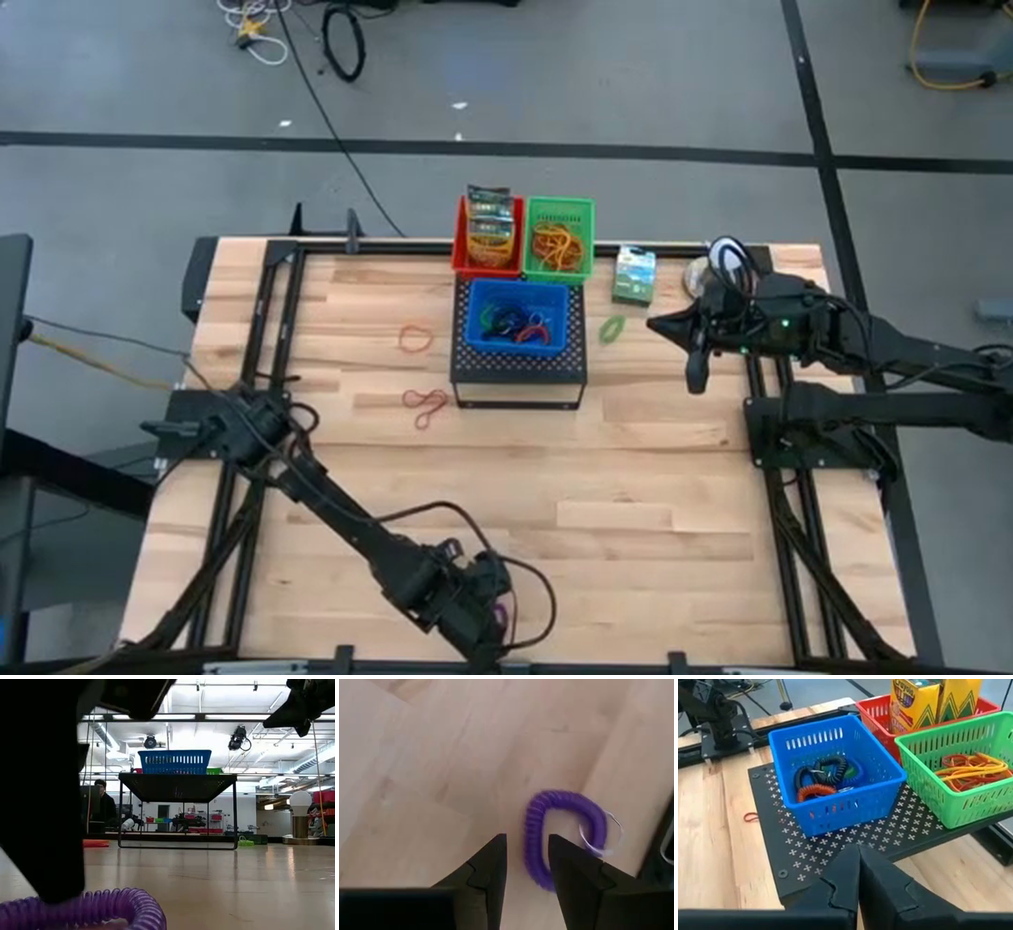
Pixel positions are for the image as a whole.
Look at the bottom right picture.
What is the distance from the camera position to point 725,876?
0.412m

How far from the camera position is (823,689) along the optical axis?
3.347 metres

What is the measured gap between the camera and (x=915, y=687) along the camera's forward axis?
305 mm

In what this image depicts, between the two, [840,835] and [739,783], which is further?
[739,783]

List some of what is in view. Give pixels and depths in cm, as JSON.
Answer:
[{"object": "black perforated stand", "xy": [906, 827], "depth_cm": 28.1}, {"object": "red basket", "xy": [880, 709], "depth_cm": 40.1}]

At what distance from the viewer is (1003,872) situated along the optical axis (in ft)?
1.283

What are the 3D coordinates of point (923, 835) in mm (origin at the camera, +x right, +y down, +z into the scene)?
(76, 30, 271)

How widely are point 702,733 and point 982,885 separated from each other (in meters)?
0.745

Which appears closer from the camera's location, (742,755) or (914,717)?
(914,717)

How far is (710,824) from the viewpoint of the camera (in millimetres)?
500

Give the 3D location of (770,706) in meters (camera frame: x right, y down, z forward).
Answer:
(-0.858, -1.109, 3.078)

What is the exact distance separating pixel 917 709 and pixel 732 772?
462 millimetres

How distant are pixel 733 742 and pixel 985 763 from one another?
0.578 meters

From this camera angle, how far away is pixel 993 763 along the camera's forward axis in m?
0.302

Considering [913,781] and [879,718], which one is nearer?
[913,781]

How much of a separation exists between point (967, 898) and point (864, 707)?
0.296 meters

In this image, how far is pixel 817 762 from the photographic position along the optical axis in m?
0.335

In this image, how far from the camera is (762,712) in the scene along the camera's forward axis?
2.973 meters
